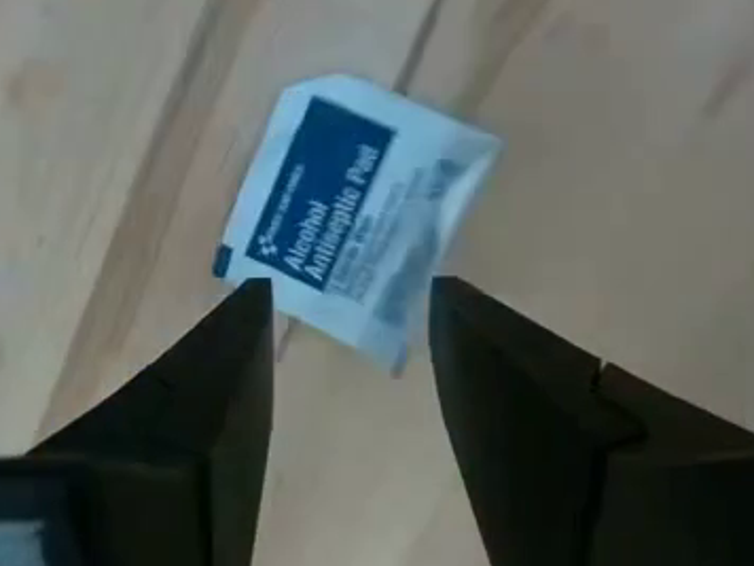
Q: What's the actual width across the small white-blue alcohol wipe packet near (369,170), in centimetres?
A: Roughly 4.3 cm.
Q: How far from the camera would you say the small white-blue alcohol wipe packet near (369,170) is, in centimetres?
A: Roughly 13.9 cm from the viewpoint.
